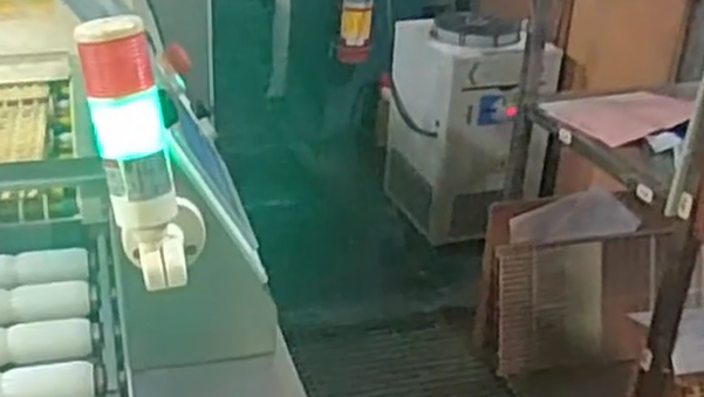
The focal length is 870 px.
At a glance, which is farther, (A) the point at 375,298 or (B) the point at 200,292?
(A) the point at 375,298

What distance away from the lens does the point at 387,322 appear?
2482 millimetres

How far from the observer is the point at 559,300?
218.3cm

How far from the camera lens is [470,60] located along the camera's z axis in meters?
2.418

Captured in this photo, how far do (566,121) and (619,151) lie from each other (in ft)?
0.547

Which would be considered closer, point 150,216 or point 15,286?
point 150,216

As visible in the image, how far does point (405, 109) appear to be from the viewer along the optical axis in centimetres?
270.0

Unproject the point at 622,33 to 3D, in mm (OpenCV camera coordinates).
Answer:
(700, -432, 2369)

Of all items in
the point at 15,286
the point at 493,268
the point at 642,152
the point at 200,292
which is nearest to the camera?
the point at 200,292

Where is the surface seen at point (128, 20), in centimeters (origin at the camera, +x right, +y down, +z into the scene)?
(-15.7, -12.5, 59.6)

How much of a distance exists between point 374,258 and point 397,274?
0.387ft

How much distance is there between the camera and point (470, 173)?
2579 millimetres

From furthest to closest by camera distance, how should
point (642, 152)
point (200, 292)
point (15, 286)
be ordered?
point (642, 152) > point (15, 286) > point (200, 292)

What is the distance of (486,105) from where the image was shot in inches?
98.08

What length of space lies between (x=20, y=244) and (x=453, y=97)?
1.608 m

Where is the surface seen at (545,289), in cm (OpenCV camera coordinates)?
(46.3, 22.3, 216.9)

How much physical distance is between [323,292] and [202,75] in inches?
31.80

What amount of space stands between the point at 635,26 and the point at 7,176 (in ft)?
5.539

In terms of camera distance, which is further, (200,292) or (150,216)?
(200,292)

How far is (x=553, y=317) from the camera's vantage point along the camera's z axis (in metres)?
2.185

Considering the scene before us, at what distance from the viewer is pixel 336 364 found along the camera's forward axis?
2411 mm

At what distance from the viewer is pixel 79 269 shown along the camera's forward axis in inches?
40.16
